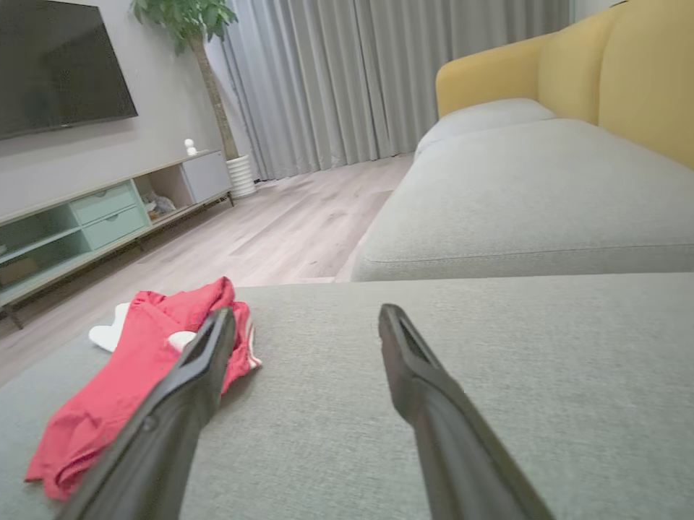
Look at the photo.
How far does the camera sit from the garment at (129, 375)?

It's about 28 centimetres away.

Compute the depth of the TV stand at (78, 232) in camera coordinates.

Roughly 186 centimetres.

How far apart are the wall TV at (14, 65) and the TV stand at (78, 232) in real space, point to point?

That's roughly 97 centimetres.

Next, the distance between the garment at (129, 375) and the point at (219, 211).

The distance is about 298 centimetres.

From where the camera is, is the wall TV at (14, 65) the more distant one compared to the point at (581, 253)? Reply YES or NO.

YES

